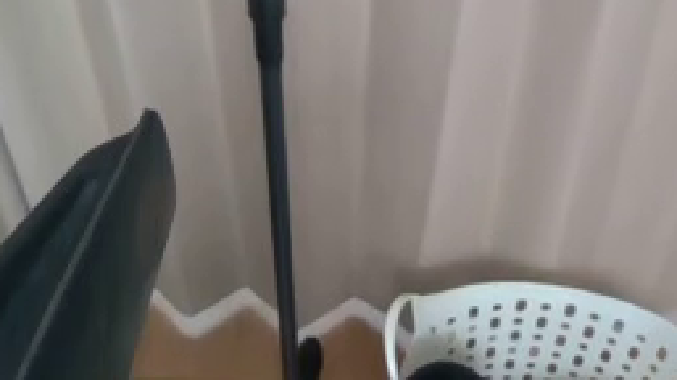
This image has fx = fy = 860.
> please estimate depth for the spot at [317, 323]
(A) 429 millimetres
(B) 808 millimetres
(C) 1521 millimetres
(C)
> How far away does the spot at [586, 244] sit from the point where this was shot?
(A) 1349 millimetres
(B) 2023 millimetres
(A)
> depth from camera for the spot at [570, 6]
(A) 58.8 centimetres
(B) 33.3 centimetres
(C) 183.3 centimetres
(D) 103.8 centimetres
(D)
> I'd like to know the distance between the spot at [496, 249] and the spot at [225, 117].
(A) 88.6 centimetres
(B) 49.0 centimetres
(B)
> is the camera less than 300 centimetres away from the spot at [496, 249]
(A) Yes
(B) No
(A)
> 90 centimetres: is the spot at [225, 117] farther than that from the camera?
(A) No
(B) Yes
(B)
